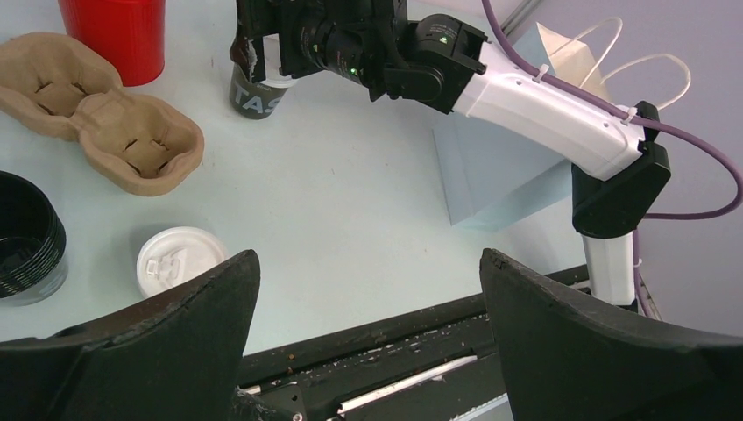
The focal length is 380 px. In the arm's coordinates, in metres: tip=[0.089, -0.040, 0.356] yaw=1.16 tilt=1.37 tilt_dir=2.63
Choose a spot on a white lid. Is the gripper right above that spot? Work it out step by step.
White lid: at (184, 250)
Where the gripper would land: (240, 350)
Error right in the image ≈ -0.078 m
Error up in the image ≈ 0.100 m
Image right, in the arm's axes = (cos(yaw), sin(yaw)) = (cos(1.16), sin(1.16)) = (0.399, 0.917)
Image up, in the arm's axes = (-sin(yaw), cos(yaw)) = (-0.917, 0.399)
Move = error right · image right + error up · image up = -0.078 · (0.399, 0.917) + 0.100 · (-0.917, 0.399) = (-0.123, -0.032) m
Target = tip + move = (0.089, -0.040) + (-0.123, -0.032) = (-0.034, -0.072) m
Length of the move = √((-0.123)² + (-0.032)²) = 0.127 m
Lined up (within 0.02 m)? 0.127 ≥ 0.02, so no
